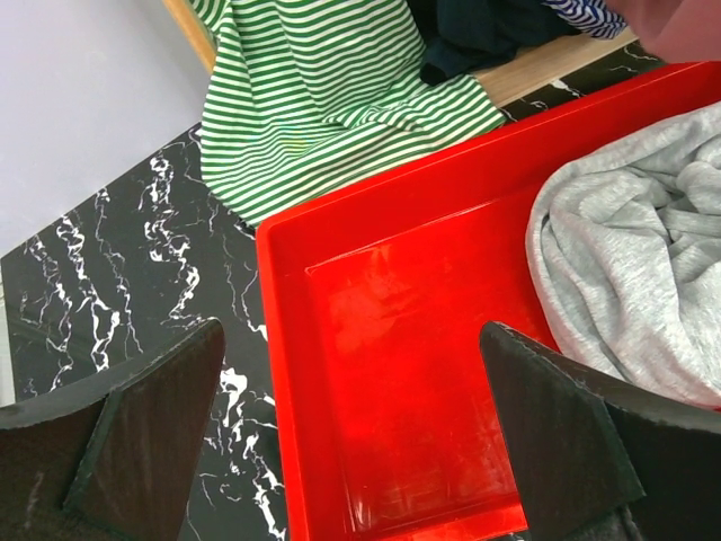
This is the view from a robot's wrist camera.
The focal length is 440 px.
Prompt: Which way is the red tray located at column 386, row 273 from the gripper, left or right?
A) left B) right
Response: B)

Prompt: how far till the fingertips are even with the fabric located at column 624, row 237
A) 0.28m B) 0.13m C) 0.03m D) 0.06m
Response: B)

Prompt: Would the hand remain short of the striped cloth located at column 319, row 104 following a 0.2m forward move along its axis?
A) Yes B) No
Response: A)

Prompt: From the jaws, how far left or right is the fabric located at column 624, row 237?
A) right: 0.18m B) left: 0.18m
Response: A)

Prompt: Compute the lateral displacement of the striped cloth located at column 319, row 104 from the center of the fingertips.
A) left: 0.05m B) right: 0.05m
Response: A)

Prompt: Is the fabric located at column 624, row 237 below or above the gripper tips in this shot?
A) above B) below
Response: A)

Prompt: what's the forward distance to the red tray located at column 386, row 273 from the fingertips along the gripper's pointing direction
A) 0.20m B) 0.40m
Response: A)

